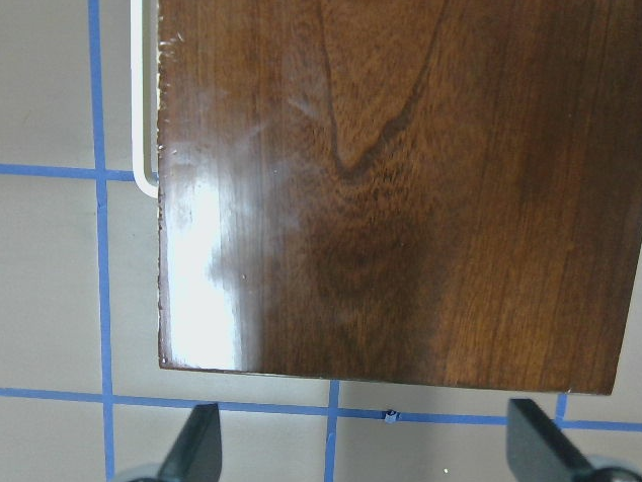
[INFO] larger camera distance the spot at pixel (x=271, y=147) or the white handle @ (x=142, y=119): the white handle @ (x=142, y=119)
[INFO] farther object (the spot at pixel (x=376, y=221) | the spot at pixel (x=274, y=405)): the spot at pixel (x=274, y=405)
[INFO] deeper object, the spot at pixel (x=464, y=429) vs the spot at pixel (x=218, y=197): the spot at pixel (x=464, y=429)
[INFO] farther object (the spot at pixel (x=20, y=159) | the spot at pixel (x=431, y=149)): the spot at pixel (x=20, y=159)
